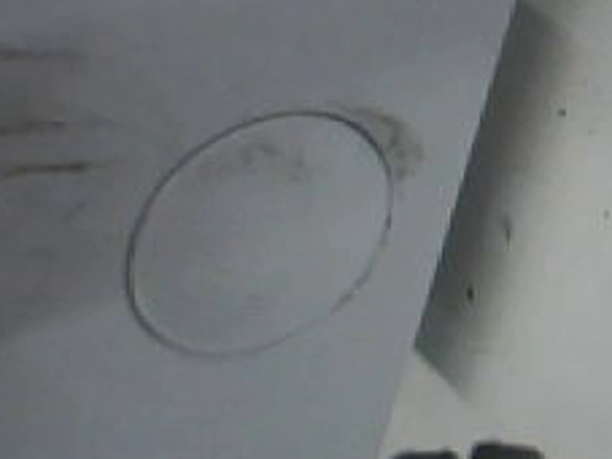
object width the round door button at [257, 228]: 1.4 inches
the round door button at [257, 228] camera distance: 6.4 inches
